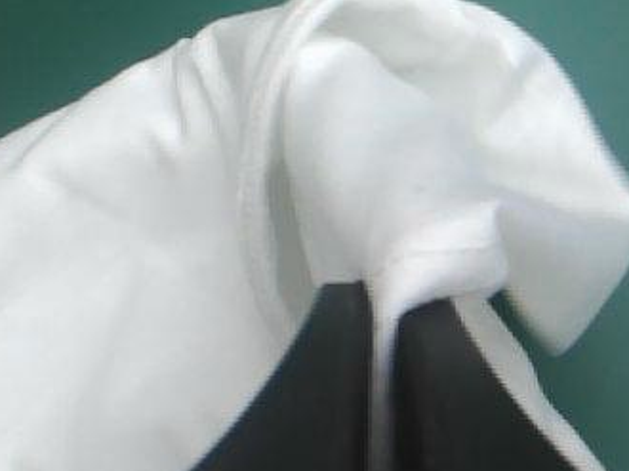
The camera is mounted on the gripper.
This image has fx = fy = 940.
Which one is closer to the lens, pixel 565,10 or pixel 414,296, in this image? pixel 414,296
Compute the depth of pixel 610,443 in camera coordinates. (Unit: inches) Just the number. 9.5
How distant is pixel 610,443 from pixel 61,20? (Unit: inches) Just the number. 7.5
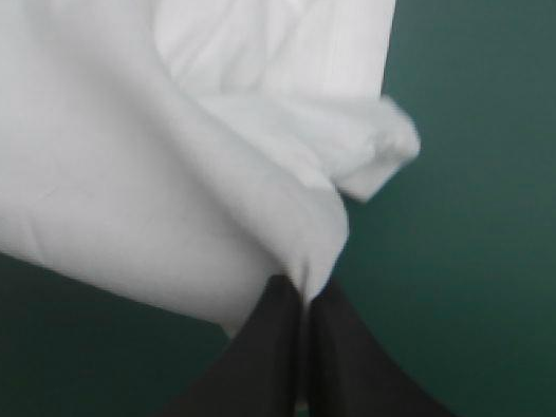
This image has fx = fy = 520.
Which one is closer to the lens, pixel 214,287 or pixel 511,265, in this image? pixel 214,287
Compute the depth of pixel 392,380 in camera coordinates. (Unit: inches) Just the number. 3.1
How distant is pixel 502,266 from pixel 392,380? (Unit: inches) Just the number. 6.4
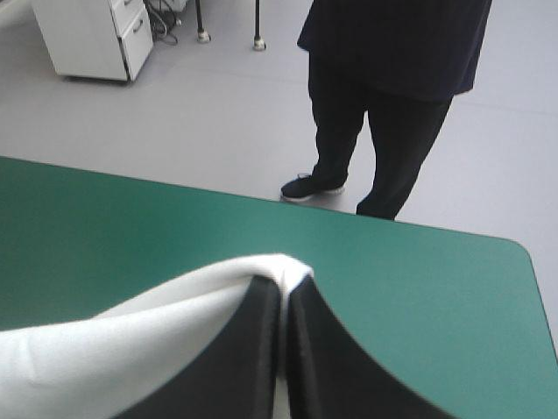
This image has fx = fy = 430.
Which one is closer to the lens, pixel 110,249 or pixel 519,379, in this image? pixel 519,379
Compute the depth of pixel 51,262 in camera coordinates. (Unit: inches) Just the number. 25.6
How distant is pixel 291,173 from pixel 342,19? (Unit: inches) Just the number. 40.3
